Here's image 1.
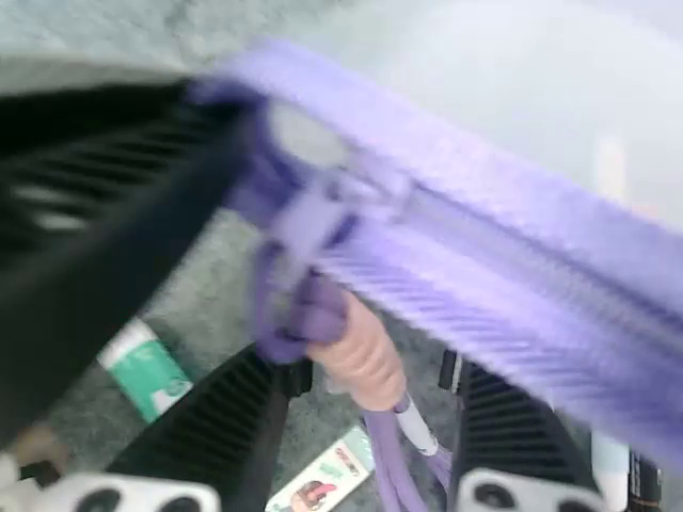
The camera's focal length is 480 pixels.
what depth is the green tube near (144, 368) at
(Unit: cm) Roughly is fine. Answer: ~18 cm
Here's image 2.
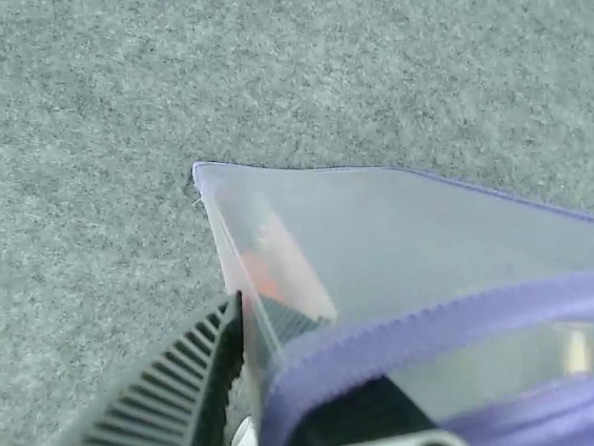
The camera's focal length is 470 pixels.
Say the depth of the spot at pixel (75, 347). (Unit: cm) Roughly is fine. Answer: ~25 cm
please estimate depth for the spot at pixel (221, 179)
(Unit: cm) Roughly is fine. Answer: ~28 cm
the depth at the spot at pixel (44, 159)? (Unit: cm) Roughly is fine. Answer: ~26 cm
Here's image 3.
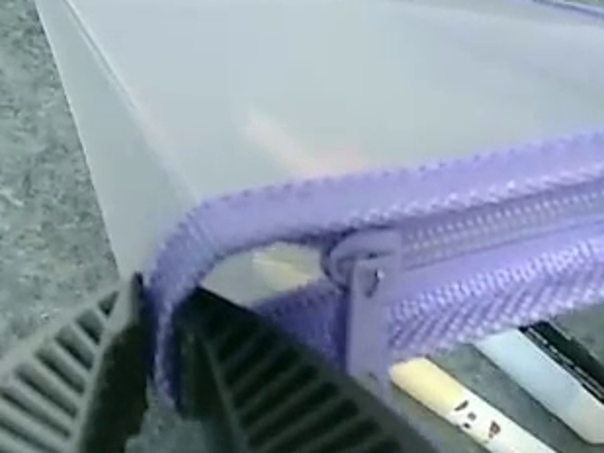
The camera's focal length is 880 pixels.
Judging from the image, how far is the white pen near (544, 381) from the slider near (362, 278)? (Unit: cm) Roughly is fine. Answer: ~16 cm
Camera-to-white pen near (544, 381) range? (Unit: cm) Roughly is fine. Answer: ~27 cm
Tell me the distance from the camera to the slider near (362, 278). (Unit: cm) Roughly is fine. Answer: ~13 cm
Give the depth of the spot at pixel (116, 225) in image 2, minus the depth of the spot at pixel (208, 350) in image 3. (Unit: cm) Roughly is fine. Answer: 15 cm
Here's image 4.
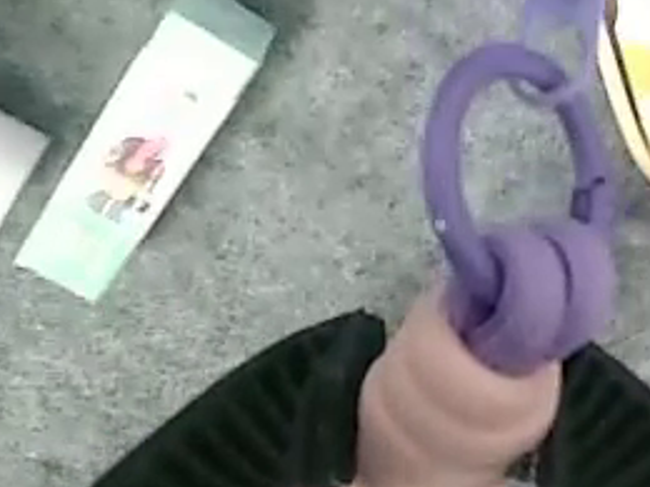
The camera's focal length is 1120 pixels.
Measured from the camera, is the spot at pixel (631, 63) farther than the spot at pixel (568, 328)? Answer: yes
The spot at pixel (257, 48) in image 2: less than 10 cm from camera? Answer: no
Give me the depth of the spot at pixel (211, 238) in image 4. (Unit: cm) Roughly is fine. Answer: ~22 cm
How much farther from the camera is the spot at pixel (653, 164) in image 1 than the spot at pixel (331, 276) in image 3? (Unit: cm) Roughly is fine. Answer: 8 cm
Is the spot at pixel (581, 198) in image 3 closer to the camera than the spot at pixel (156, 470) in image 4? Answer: no
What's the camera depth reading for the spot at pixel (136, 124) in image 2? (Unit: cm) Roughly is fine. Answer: ~28 cm
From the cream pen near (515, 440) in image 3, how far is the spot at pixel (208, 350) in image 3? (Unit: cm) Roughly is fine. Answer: ~16 cm
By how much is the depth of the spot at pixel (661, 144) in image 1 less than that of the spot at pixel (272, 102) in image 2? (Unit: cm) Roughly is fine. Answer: 9 cm
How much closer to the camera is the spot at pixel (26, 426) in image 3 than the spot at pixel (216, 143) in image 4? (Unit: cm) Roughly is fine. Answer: 11 cm
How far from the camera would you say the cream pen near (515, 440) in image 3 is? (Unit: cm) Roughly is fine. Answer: ~25 cm
